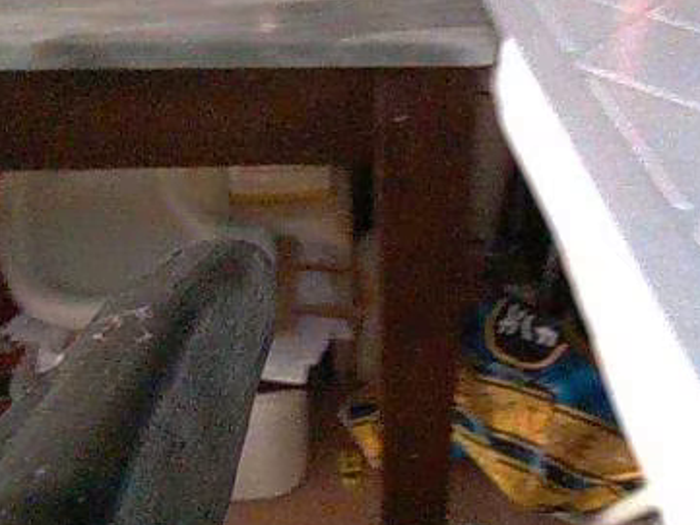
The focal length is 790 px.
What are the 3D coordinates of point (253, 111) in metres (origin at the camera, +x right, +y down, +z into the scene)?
(-0.057, -0.089, 0.471)

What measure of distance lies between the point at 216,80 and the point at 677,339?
0.32m

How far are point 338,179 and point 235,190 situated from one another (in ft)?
0.45

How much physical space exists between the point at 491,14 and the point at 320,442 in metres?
0.75

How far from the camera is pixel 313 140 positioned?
48.1 centimetres

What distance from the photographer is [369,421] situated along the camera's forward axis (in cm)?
100.6

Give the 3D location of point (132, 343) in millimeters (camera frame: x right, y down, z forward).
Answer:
(-19, 7, 73)

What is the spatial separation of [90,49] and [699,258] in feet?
1.05

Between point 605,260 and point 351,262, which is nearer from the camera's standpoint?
point 605,260

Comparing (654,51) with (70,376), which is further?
(654,51)

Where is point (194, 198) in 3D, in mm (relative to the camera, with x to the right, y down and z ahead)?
(-198, -83, 1042)

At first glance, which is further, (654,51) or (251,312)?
(654,51)

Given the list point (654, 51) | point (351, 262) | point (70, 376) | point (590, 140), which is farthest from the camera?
point (351, 262)

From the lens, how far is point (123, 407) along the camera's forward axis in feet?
0.22

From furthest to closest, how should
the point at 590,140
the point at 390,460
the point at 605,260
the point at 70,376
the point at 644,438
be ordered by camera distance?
1. the point at 390,460
2. the point at 590,140
3. the point at 605,260
4. the point at 644,438
5. the point at 70,376

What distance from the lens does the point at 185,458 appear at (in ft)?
0.25

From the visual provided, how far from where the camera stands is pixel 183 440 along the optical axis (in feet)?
0.24

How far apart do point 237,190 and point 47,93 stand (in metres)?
0.60

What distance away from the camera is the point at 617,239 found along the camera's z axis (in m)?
0.26

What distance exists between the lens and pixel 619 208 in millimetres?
274

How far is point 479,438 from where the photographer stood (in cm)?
89.1

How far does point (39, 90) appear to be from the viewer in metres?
0.46

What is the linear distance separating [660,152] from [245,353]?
26.2cm
